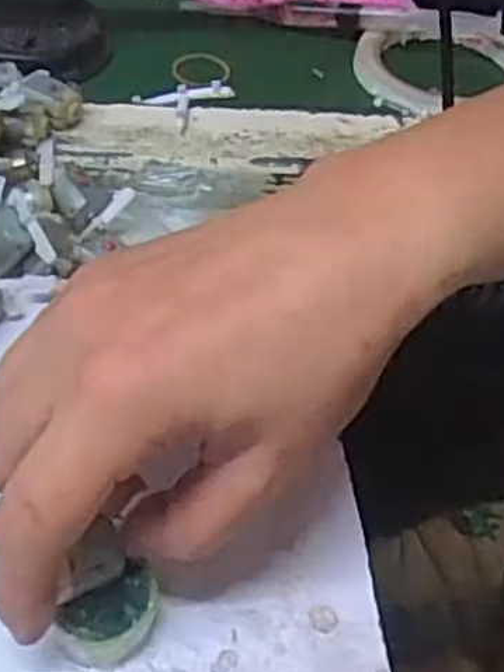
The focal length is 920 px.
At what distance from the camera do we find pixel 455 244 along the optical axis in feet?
0.794

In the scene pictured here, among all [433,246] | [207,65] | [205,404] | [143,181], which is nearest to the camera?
[205,404]

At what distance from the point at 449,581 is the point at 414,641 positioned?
0.065 meters

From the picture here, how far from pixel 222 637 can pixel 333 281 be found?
11.8 cm

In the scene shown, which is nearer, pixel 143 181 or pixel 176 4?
pixel 143 181

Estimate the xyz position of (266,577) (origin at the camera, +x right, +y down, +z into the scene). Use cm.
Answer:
(0.4, 7.5, 29.8)

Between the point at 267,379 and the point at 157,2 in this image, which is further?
the point at 157,2

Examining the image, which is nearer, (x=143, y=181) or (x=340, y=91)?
(x=143, y=181)

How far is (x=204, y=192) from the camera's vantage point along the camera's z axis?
395 millimetres

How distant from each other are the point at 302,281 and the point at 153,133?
0.200 metres

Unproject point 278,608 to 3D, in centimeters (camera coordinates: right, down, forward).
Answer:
(0.7, 8.2, 29.2)

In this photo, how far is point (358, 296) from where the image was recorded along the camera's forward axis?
0.233 metres

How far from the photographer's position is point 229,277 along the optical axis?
9.05 inches

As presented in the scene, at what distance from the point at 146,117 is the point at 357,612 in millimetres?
233

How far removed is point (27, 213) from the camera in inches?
13.47

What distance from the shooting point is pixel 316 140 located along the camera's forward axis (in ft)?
1.388

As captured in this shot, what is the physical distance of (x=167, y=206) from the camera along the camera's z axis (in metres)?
0.392

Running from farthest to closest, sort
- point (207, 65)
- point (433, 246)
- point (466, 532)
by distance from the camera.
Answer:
point (466, 532), point (207, 65), point (433, 246)

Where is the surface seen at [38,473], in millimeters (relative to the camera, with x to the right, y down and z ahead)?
(-51, 32, 218)

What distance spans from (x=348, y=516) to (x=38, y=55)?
26.7 centimetres

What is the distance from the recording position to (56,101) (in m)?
0.390

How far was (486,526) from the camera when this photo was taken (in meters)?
0.881

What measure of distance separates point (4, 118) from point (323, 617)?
9.19 inches
